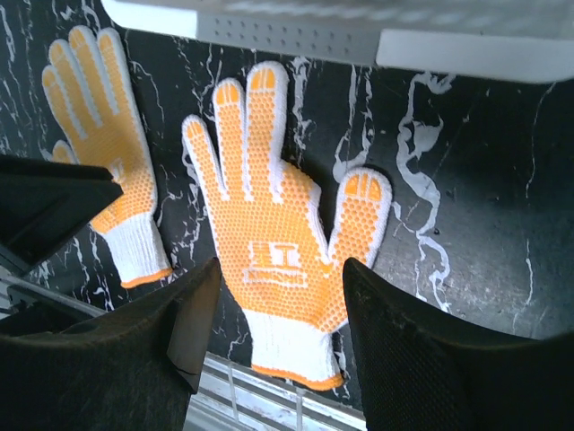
**Question:** what's the side-to-side gap from the fingers to the orange-dotted glove located at column 86, row 78
In mm, please. A rough figure will do.
**Answer:** 178 mm left

**Question:** Measured only along the gripper's pointing direction, how far away from the fingertips is the orange-dotted glove located at column 86, row 78? In mm, please. A rough figure will do.
**Answer:** 215 mm

**Question:** If the jaws kept going straight ahead, would they pass within 36 mm of the orange-dotted palm located at column 280, row 264?
**Answer:** No

**Question:** After going 80 mm forward, am I still short of the orange-dotted palm located at column 280, row 264?
**Answer:** No

